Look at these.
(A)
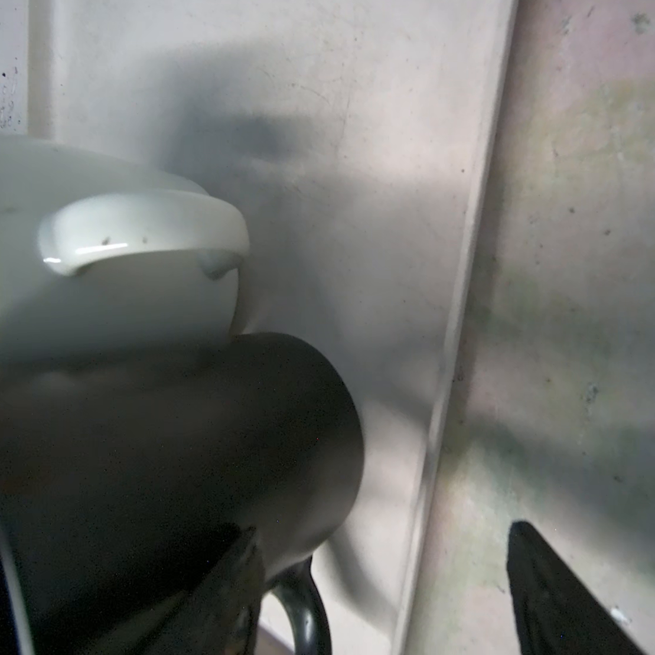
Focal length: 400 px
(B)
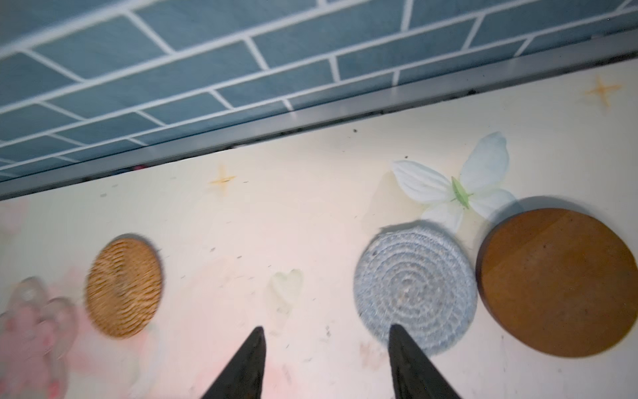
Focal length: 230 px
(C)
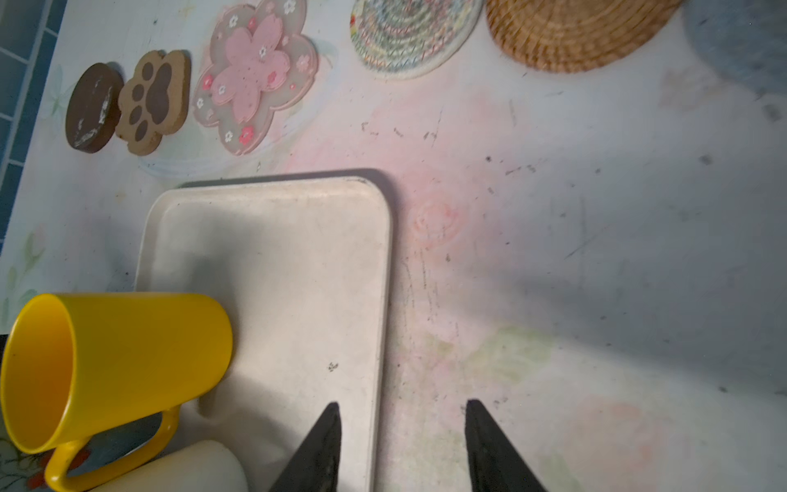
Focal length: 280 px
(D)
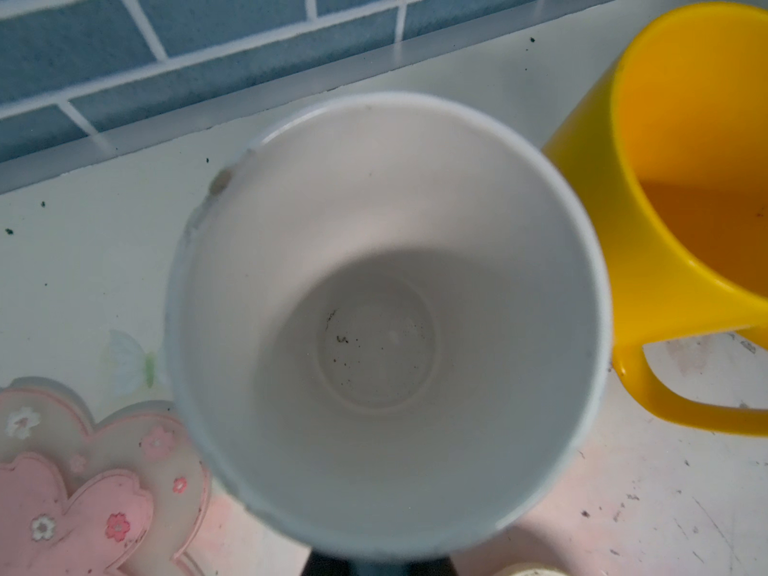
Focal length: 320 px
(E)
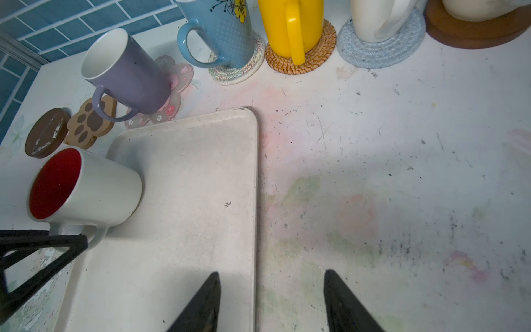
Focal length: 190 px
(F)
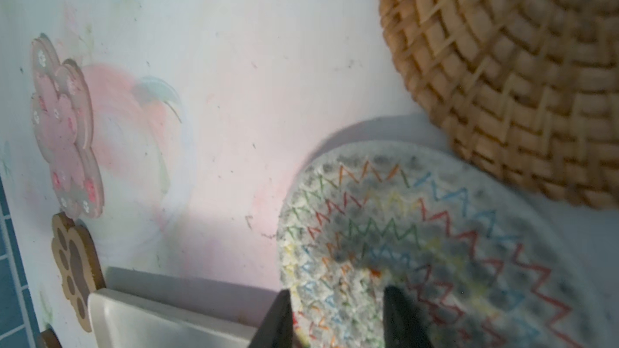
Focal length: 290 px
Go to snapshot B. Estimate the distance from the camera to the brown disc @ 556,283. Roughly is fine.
18 cm.
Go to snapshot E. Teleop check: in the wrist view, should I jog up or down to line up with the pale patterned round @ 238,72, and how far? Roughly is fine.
9 cm up.
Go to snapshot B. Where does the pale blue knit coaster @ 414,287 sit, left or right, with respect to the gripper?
Right.
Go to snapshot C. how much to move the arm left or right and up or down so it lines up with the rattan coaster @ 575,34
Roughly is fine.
11 cm right; 12 cm up.
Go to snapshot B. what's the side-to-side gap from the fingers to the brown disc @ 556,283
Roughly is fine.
19 cm right.
